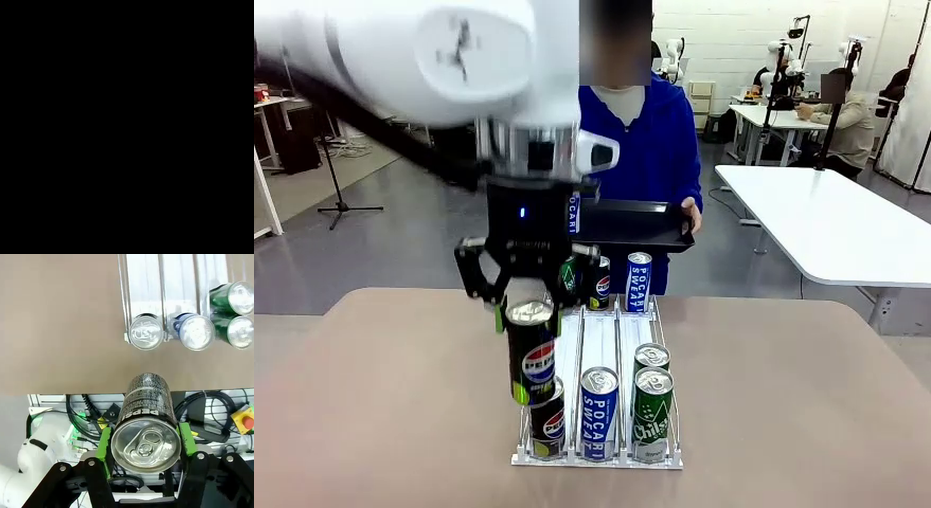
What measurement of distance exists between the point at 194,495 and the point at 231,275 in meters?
0.427

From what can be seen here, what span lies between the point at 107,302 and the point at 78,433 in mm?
476

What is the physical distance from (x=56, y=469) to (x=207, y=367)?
15.61 inches

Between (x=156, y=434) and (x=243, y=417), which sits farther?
(x=243, y=417)

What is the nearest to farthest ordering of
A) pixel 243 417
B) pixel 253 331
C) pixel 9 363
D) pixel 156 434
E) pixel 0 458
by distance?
1. pixel 156 434
2. pixel 253 331
3. pixel 9 363
4. pixel 243 417
5. pixel 0 458

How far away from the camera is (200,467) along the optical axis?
3.60 inches

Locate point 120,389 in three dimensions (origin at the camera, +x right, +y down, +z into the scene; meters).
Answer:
(-0.017, 0.020, 0.461)

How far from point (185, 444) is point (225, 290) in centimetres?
25.0

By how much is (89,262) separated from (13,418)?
180.8 centimetres

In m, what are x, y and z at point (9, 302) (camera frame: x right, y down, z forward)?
(-0.308, -0.205, 0.406)

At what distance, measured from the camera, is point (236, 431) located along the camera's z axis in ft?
2.028

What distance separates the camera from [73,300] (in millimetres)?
392

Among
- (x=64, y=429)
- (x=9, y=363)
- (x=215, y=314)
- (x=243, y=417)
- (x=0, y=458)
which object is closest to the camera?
(x=215, y=314)

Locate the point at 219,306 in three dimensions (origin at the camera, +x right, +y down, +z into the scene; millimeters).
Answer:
(160, -131, 291)

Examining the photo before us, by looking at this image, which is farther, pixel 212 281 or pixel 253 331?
pixel 212 281

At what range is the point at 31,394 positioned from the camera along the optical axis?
2.240 feet

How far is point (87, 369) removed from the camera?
1.478ft

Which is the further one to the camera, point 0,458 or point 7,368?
point 0,458

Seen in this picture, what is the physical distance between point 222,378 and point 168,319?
0.636 ft

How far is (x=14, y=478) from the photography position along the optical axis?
375mm

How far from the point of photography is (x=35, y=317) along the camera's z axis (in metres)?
0.415

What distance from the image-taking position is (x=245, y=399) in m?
0.585

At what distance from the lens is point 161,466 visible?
12.4 centimetres
